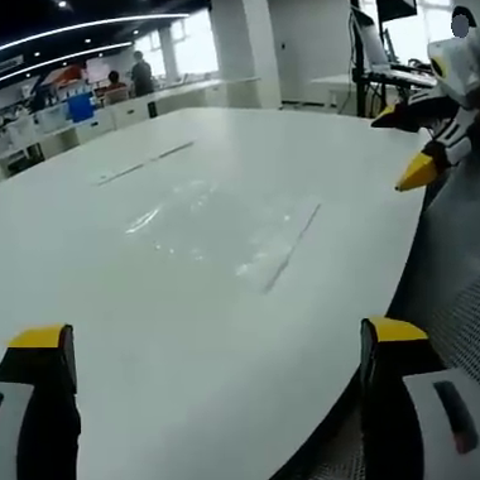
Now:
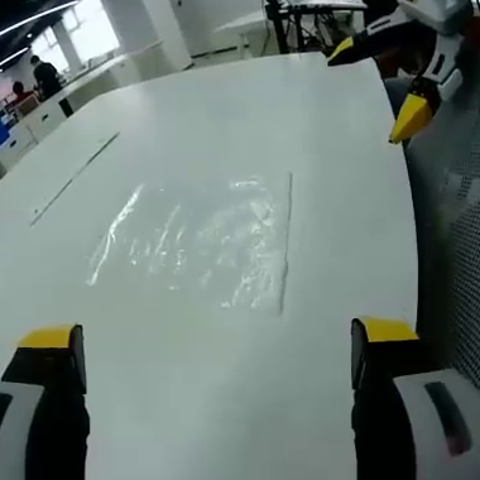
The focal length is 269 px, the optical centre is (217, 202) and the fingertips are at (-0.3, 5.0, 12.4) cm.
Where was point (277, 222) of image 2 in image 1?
[292, 232]
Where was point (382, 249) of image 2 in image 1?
[370, 269]
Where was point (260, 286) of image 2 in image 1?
[261, 270]
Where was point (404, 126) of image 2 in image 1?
[409, 177]
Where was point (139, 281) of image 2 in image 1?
[166, 249]
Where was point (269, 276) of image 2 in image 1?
[270, 265]
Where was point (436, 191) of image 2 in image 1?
[437, 238]
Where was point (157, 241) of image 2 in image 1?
[193, 224]
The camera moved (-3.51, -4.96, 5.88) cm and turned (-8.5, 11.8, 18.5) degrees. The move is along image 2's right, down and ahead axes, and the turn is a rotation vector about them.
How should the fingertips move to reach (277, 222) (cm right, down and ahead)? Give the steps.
In image 1: (292, 232)
Lens distortion: small
Without the rotation = (292, 232) rotated by (8.5, -11.8, -18.5) degrees = (235, 176)
Disparity in y = 176 - 222 = -46 px
Pixels from centre = 176 - 202 = -26 px
Depth = (focal length * move down - pixels from centre * move ahead) / disparity = (269 * (-4.96) - (-26) * 5.88) / (-46) = (-1334.24 - (-152.88)) / (-46) = -1181.36 / (-46) = 25.7 cm
Right of the camera = (x - centre x) * depth / focal length = (277 - 217) * 25.7 / 269 = 5.7 cm
Down from the camera = (y - centre y) * depth / focal length = (222 - 202) * 25.7 / 269 = 1.9 cm
From the fingertips = (right, down, depth) - fingertips = (5.7, 1.9, 25.7) - (-0.3, 5.0, 12.4) = (6.0, -3.1, 13.3) cm
Is that point where the fingertips would close? no
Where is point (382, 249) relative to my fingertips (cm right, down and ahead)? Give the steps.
In image 1: (370, 269)
Lens distortion: noticeable, but triangulation still works here
Without the rotation = (370, 269) rotated by (8.5, -11.8, -18.5) degrees = (308, 186)
Disparity in x = 308 - 382 = -74 px
Pixels from centre = 308 - 217 = 91 px
Depth = (focal length * move right - pixels from centre * move ahead) / disparity = (269 * (-3.51) - 91 * 5.88) / (-74) = (-944.19 - 535.08) / (-74) = -1479.27 / (-74) = 20.0 cm
Right of the camera ≈ 14.4 cm
Down from the camera ≈ 4.1 cm
From the fingertips = (right, down, depth) - fingertips = (14.4, 4.1, 20.0) - (-0.3, 5.0, 12.4) = (14.7, -0.9, 7.6) cm
Is that point where the fingertips would close? no
